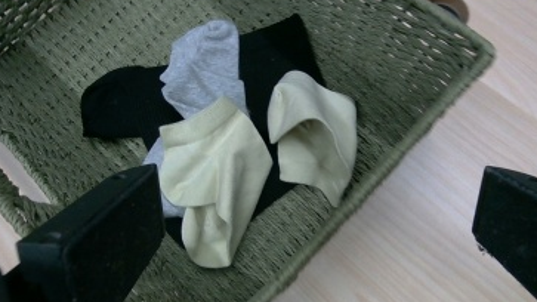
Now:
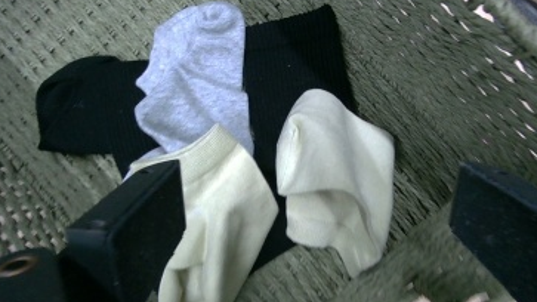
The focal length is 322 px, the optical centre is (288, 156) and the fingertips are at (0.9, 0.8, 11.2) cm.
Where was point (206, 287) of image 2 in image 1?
[218, 226]
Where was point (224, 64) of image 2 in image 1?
[224, 62]
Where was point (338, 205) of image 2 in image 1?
[317, 150]
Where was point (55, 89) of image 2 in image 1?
[95, 92]
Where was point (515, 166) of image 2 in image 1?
[435, 95]
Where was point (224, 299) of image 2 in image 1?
[233, 236]
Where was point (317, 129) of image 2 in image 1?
[295, 90]
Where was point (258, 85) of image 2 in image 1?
[250, 75]
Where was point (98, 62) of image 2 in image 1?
[128, 70]
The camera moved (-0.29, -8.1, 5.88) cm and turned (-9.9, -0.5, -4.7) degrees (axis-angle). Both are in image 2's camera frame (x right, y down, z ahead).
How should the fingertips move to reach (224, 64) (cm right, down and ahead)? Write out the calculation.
Match in image 1: (224, 62)
Lens distortion: small
Without the rotation = (224, 62) rotated by (9.9, 0.5, 4.7) degrees = (233, -7)
Parallax in y = -7 - 64 = -71 px
Pixels from centre = -7 - 156 = -163 px
Depth = (focal length * move down - pixels from centre * move ahead) / parallax = (322 * (-8.1) - (-163) * 5.88) / (-71) = (-2608.2 - (-958.44)) / (-71) = -1649.76 / (-71) = 23.2 cm
Right of the camera = (x - centre x) * depth / focal length = (224 - 288) * 23.2 / 322 = -4.6 cm
Down from the camera = (y - centre y) * depth / focal length = (64 - 156) * 23.2 / 322 = -6.6 cm
From the fingertips = (right, down, depth) - fingertips = (-4.6, -6.6, 23.2) - (0.9, 0.8, 11.2) = (-5.5, -7.4, 12.0) cm
Between the fingers? no
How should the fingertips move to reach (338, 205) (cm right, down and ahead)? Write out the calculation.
Match in image 1: (317, 150)
Lens distortion: small
Without the rotation = (317, 150) rotated by (9.9, 0.5, 4.7) degrees = (323, 96)
Parallax in y = 96 - 205 = -109 px
Pixels from centre = 96 - 156 = -60 px
Depth = (focal length * move down - pixels from centre * move ahead) / parallax = (322 * (-8.1) - (-60) * 5.88) / (-109) = (-2608.2 - (-352.8)) / (-109) = -2255.4 / (-109) = 20.7 cm
Right of the camera = (x - centre x) * depth / focal length = (338 - 288) * 20.7 / 322 = 3.2 cm
Down from the camera = (y - centre y) * depth / focal length = (205 - 156) * 20.7 / 322 = 3.1 cm
From the fingertips = (right, down, depth) - fingertips = (3.2, 3.1, 20.7) - (0.9, 0.8, 11.2) = (2.3, 2.3, 9.5) cm
Between the fingers? no
